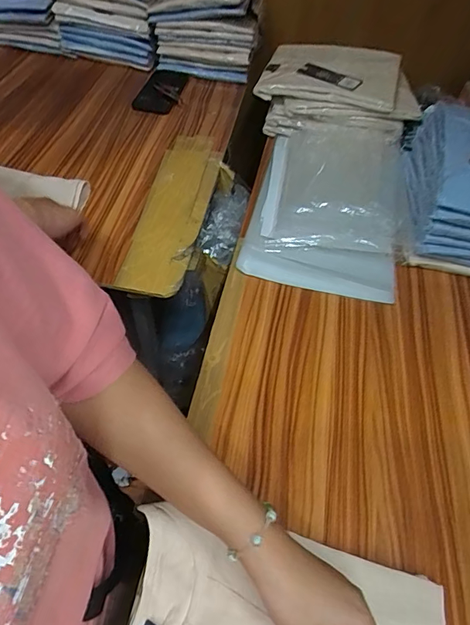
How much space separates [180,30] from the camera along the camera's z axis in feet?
3.154

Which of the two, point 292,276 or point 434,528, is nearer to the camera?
point 434,528

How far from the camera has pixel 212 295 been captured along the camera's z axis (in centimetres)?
74.9

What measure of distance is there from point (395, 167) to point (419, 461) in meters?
0.508

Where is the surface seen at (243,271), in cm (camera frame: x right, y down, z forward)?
(1.3, -6.0, 64.0)

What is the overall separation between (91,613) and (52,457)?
0.712ft

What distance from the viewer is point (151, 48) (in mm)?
994

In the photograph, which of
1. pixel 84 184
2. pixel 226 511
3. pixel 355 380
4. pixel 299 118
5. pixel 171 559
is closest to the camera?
pixel 226 511

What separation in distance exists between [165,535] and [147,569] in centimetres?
3.0

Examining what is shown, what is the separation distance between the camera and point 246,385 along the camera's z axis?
52.8 cm

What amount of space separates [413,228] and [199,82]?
0.659 m

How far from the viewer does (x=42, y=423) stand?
8.18 inches

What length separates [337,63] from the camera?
86.9 centimetres

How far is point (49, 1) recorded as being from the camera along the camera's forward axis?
0.959 m

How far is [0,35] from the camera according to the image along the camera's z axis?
40.87 inches

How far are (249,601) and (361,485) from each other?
165 millimetres

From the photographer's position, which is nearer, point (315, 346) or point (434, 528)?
point (434, 528)

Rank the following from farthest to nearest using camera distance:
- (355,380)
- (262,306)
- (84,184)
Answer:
(84,184) → (262,306) → (355,380)

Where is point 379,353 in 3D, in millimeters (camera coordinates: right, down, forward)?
(189, 53, 565)

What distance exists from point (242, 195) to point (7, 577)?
719 millimetres

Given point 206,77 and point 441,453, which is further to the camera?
point 206,77

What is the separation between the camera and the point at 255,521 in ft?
1.042

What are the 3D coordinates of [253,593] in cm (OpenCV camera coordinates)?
(1.5, 24.0, 36.9)
